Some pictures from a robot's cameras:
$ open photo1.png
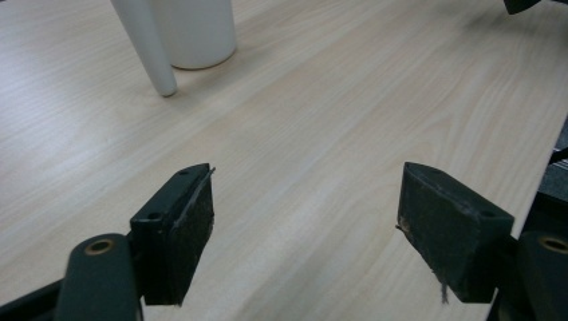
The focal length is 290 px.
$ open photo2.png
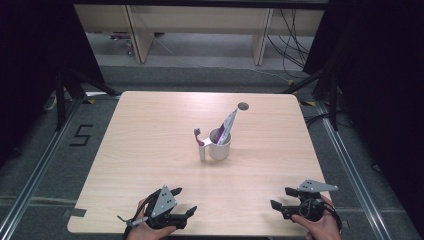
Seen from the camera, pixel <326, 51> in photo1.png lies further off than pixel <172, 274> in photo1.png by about 21.4 centimetres.
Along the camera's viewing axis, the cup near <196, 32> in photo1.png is 22.7 centimetres out.
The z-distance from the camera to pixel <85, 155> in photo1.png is 19.2 centimetres.
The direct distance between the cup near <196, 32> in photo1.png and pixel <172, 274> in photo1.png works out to 20.9 centimetres.
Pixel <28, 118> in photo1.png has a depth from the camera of 21.8 centimetres.
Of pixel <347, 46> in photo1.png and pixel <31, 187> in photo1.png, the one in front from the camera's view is pixel <31, 187> in photo1.png.
